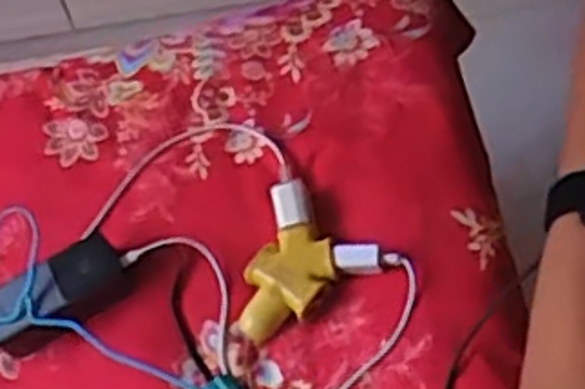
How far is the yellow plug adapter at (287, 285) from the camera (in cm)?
93.1
